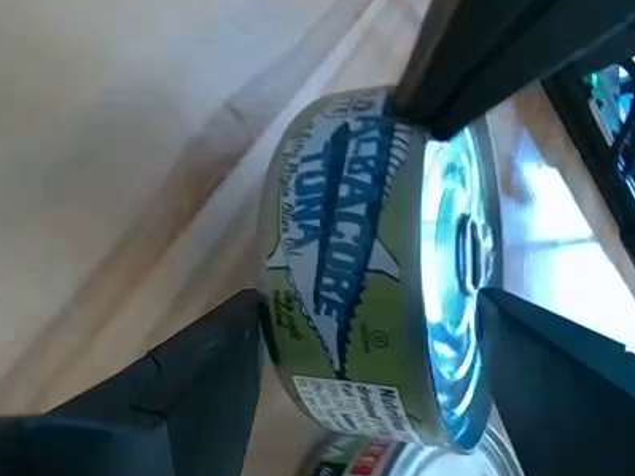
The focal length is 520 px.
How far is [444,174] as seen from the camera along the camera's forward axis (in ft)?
0.316

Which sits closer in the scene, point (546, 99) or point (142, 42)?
point (142, 42)

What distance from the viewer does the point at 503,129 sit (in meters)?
0.305

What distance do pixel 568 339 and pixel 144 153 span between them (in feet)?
0.359

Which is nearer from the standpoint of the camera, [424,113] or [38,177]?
[424,113]

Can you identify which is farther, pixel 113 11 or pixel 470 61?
pixel 113 11

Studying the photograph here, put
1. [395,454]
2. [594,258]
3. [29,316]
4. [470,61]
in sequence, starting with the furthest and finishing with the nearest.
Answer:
1. [594,258]
2. [395,454]
3. [29,316]
4. [470,61]

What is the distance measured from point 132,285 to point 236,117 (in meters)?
0.064

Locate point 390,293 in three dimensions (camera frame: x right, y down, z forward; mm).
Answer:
(13, 9, 88)

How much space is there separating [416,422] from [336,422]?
0.062 feet

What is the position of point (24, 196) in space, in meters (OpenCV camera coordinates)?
(-0.064, -0.009, 0.114)

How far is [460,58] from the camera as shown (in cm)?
8.6

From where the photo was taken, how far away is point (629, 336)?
0.385 meters

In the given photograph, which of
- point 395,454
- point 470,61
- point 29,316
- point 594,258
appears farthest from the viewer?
point 594,258

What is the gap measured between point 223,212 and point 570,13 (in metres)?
0.102

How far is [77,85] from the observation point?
0.128 meters

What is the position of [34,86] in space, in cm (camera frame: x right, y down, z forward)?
(-6.6, -3.5, 12.1)

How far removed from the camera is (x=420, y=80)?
8.8cm

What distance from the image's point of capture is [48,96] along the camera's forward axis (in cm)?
12.3

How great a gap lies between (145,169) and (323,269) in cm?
6.8

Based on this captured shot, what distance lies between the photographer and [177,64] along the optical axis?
15.1cm

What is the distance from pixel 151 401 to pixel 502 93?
0.238 feet

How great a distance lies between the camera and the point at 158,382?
2.63 inches
